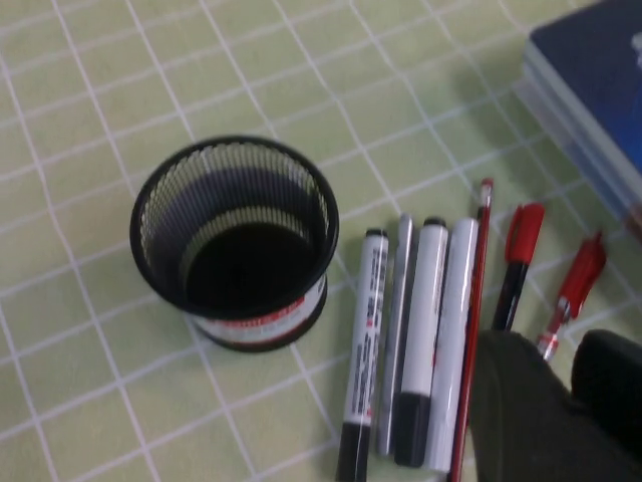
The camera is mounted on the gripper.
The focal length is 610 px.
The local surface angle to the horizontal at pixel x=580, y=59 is 8 deg.
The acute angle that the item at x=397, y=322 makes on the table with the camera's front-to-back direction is 10 deg.
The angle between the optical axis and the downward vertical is 23 deg.
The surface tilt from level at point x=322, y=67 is 0 deg.
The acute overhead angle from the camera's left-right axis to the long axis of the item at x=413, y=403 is 80 deg.
